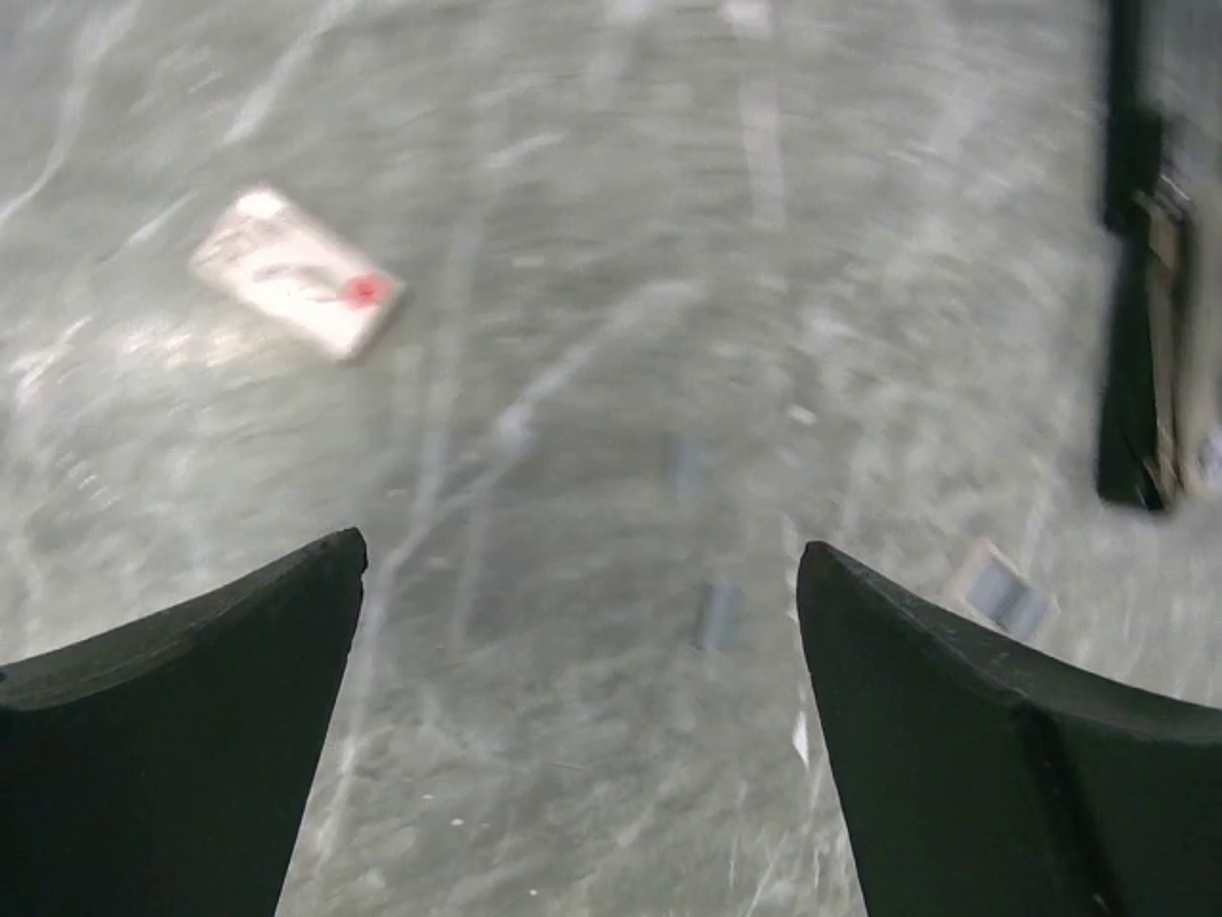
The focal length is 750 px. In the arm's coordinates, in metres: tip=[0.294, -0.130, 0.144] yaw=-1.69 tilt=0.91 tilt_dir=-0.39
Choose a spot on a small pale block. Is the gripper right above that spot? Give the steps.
Small pale block: at (270, 256)
Where the gripper would land: (477, 505)
Gap right in the picture ~ -0.069 m
Gap up in the picture ~ 0.080 m
Picture right, in the arm's axes = (cos(yaw), sin(yaw)) = (cos(-1.69), sin(-1.69)) = (-0.119, -0.993)
Picture up, in the arm's axes = (-sin(yaw), cos(yaw)) = (0.993, -0.119)
Move = gap right * picture right + gap up * picture up = -0.069 * (-0.119, -0.993) + 0.080 * (0.993, -0.119) = (0.088, 0.059) m
New position = tip + move = (0.294, -0.130) + (0.088, 0.059) = (0.382, -0.071) m
Length of the move = sqrt(0.088**2 + 0.059**2) = 0.106 m
Lined up (within 0.02 m)? 0.106 >= 0.02, so no
